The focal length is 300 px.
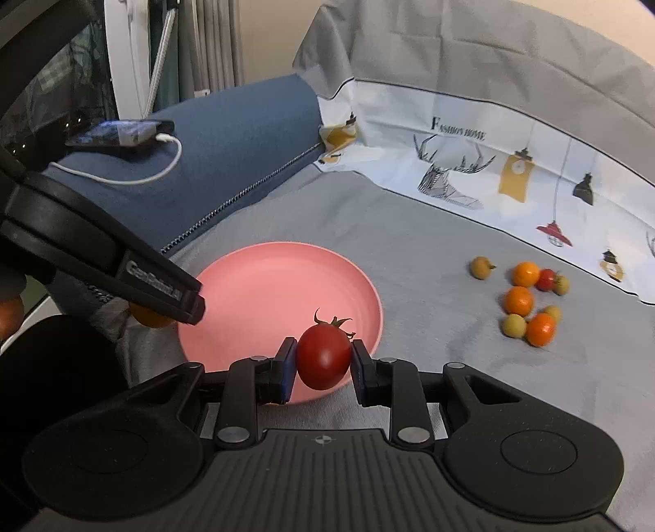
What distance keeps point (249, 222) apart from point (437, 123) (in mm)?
433

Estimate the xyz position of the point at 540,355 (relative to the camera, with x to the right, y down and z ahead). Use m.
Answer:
(0.242, 0.092, 0.272)

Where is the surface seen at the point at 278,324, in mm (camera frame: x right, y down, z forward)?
(-46, 50, 300)

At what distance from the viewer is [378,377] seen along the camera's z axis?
10.1cm

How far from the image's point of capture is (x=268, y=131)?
43.9 centimetres

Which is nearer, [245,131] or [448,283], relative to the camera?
[448,283]

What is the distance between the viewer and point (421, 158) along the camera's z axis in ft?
1.912

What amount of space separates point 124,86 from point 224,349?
1047mm

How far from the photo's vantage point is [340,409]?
0.793 feet

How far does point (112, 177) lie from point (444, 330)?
0.385 metres

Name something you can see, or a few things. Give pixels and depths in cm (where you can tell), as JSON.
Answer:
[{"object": "empty pink plate", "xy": [262, 295], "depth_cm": 32.3}, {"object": "orange fruit", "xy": [149, 318]}, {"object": "red tomato", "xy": [323, 356], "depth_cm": 12.6}]

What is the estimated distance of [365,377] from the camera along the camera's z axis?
10.2 cm

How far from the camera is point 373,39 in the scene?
19.62 inches

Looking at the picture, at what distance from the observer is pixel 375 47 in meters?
0.504

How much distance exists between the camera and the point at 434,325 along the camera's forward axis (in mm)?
310

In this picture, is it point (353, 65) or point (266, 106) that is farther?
point (353, 65)

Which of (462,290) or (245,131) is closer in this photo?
(462,290)

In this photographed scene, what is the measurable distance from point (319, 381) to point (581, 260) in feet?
1.717
